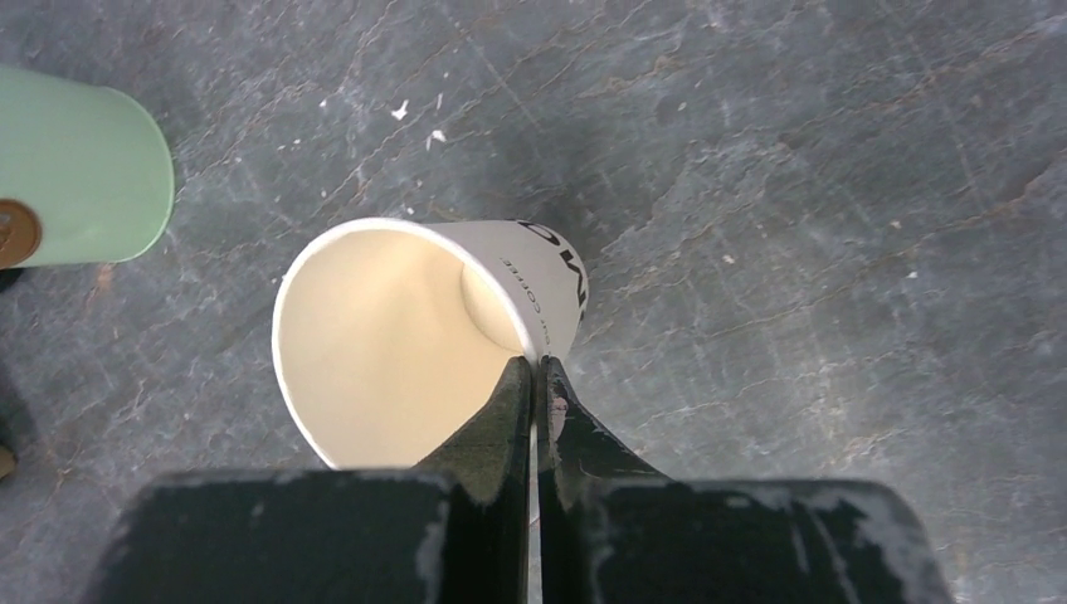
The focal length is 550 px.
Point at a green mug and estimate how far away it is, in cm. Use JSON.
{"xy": [87, 169], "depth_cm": 27.6}
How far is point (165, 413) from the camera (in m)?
0.351
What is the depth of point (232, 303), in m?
0.327
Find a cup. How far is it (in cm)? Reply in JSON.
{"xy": [413, 302], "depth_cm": 20.0}
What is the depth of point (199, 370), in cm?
34.0
